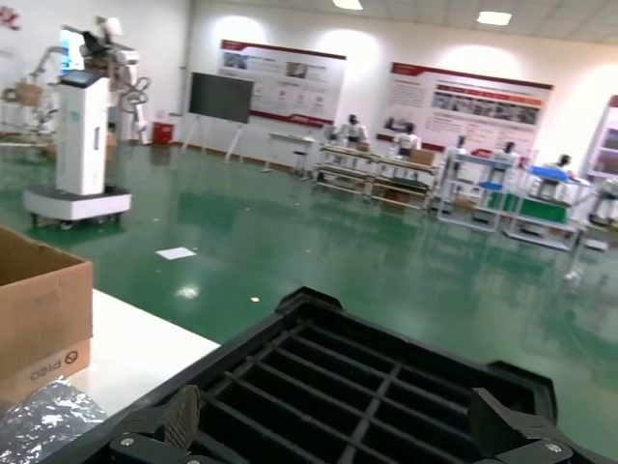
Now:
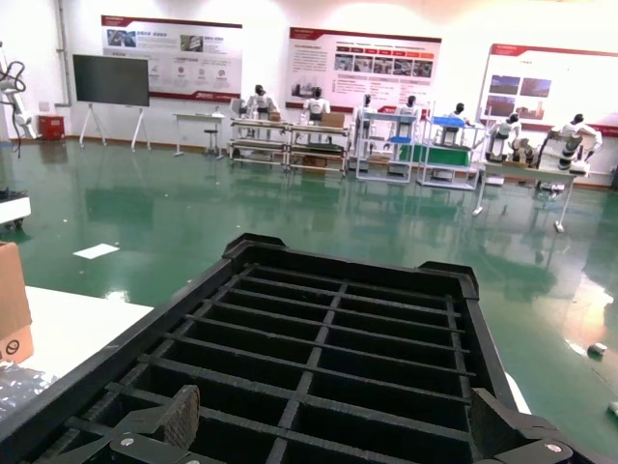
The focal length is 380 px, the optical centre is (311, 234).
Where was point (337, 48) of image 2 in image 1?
[437, 86]
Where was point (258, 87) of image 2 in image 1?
[352, 116]
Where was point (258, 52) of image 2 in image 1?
[357, 83]
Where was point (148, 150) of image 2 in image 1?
[240, 163]
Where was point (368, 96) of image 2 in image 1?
[463, 137]
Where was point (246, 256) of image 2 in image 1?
[300, 312]
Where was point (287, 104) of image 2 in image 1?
[377, 136]
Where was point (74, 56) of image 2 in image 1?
[193, 73]
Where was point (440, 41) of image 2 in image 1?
[552, 88]
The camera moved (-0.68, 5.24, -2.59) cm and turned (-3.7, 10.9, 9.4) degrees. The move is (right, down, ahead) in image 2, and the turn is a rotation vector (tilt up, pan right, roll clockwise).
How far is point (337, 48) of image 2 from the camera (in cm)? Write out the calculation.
Same point in image 1: (437, 86)
Lens distortion: small
Without the rotation = (437, 86) rotated by (3.7, -10.9, -9.4) degrees = (336, 50)
Shift in y = 50 − 48 = 2 px, too small to triangulate
Estimated depth ≈ 607.5 cm
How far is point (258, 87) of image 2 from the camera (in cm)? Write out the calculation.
Same point in image 1: (352, 116)
Lens distortion: small
Without the rotation = (352, 116) rotated by (3.7, -10.9, -9.4) degrees = (257, 89)
Shift in y = 89 − 87 = 2 px, too small to triangulate
Estimated depth ≈ 625.2 cm
